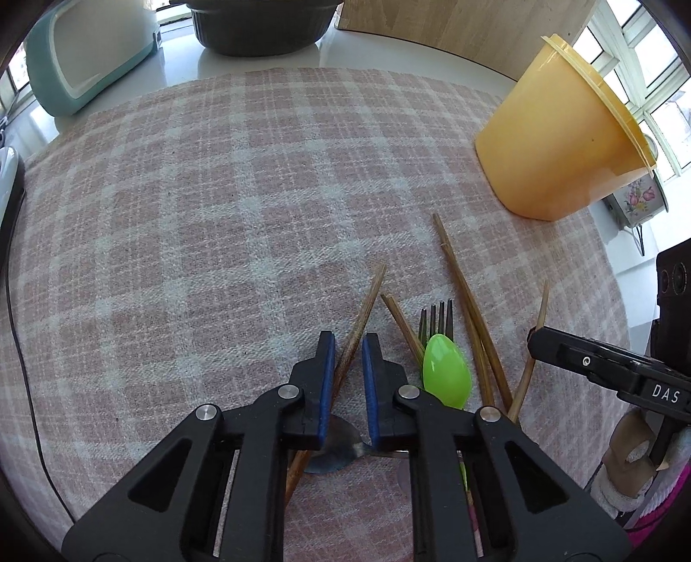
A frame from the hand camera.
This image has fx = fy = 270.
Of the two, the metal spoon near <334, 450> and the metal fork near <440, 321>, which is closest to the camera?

metal spoon

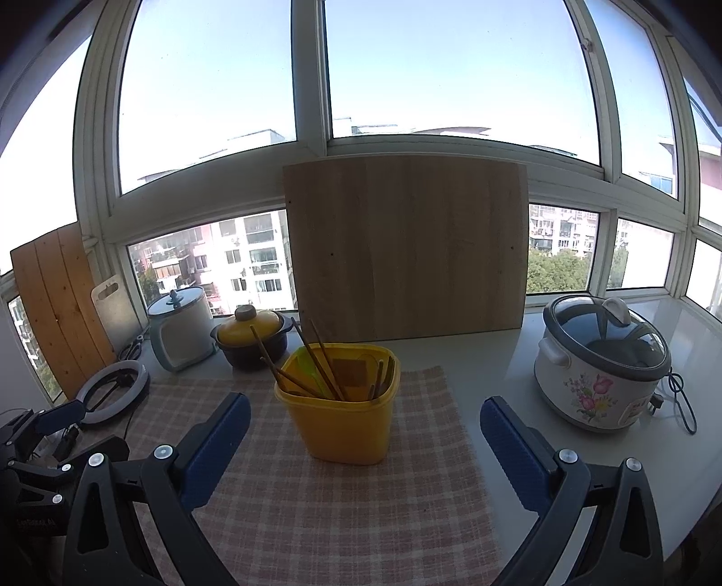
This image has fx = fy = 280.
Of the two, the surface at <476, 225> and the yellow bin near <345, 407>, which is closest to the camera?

yellow bin near <345, 407>

